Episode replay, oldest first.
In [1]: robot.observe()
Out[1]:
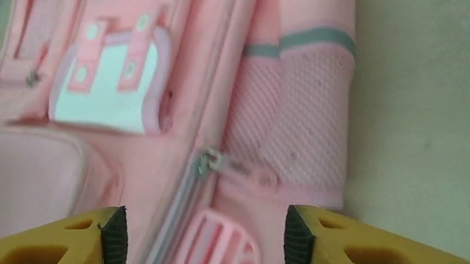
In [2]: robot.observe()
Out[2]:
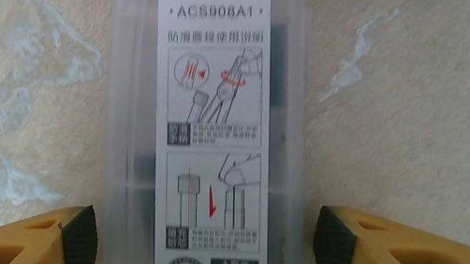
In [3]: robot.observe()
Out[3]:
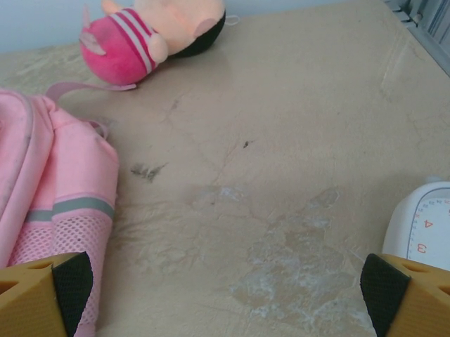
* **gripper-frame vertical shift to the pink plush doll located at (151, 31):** Up: 0.076 m
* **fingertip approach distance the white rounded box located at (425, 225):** 0.074 m
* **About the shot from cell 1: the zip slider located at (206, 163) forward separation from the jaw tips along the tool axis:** 0.085 m
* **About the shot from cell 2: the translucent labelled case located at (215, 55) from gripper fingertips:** 0.045 m
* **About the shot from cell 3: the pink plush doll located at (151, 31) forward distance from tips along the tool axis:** 0.239 m
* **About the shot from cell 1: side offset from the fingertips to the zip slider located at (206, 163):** Left: 0.002 m
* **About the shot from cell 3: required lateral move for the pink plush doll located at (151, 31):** Left
